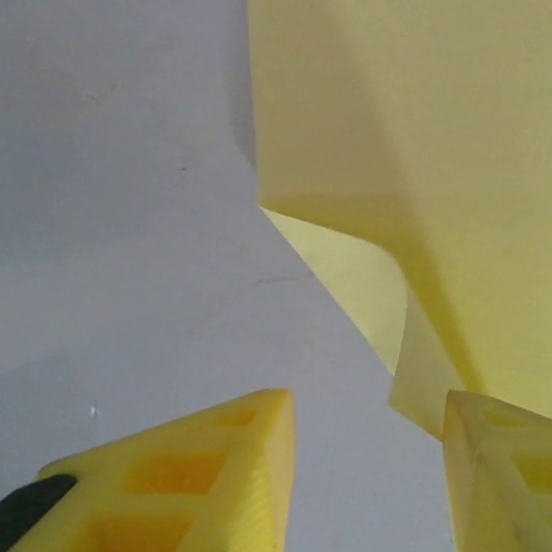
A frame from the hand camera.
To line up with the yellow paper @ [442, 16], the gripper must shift right.
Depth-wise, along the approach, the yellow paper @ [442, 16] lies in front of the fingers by sixty-five millimetres.
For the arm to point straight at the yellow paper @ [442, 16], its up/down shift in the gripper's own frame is fifty-six millimetres up.
